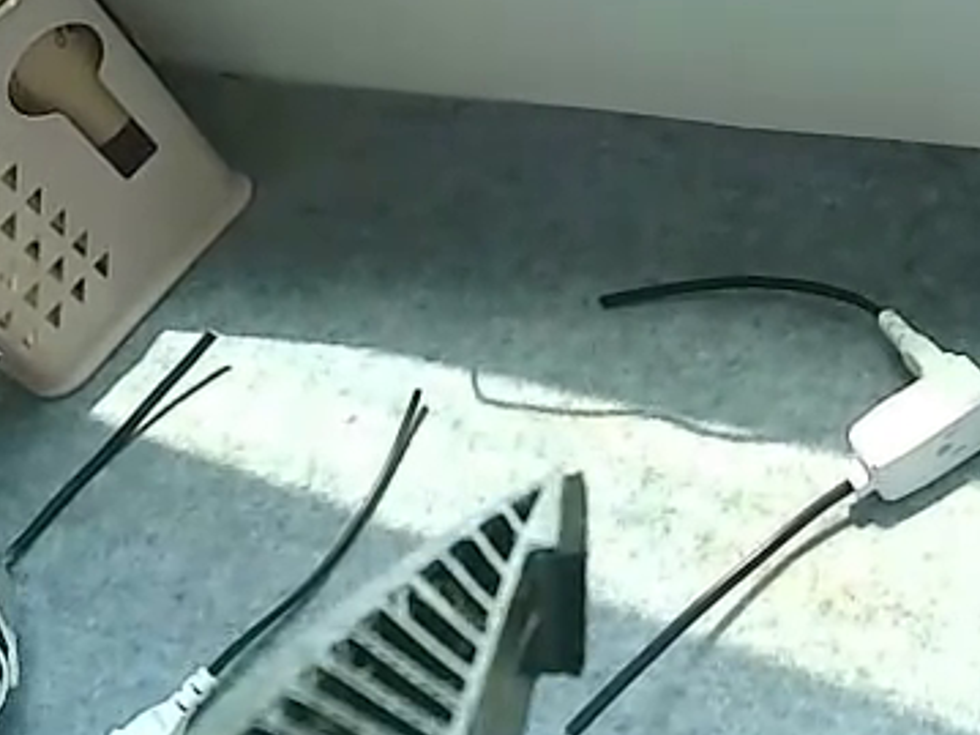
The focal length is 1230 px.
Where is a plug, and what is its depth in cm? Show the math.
Position in the image: (932, 424)
Opposite edges: (901, 496), (955, 356)
Apparent size = sqrt((955 - 901)**2 + (496 - 356)**2) = 150 px
Real size ~ 4.9 cm
Distance = focal length * real size / apparent size = 1230 * 4.9 / 150 = 40.2 cm
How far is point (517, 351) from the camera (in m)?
0.494
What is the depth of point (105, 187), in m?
0.550
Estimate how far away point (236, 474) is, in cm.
50.3
